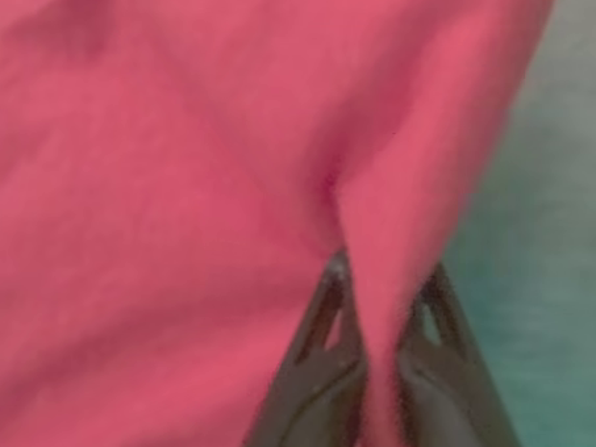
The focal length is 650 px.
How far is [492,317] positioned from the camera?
0.439 feet

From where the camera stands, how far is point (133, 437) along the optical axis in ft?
0.422

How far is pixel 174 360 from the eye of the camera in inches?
5.14

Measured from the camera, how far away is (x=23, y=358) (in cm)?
13.9

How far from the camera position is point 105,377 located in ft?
0.439

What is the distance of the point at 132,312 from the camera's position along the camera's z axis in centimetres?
13.3

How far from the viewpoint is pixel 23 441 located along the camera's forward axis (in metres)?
0.138
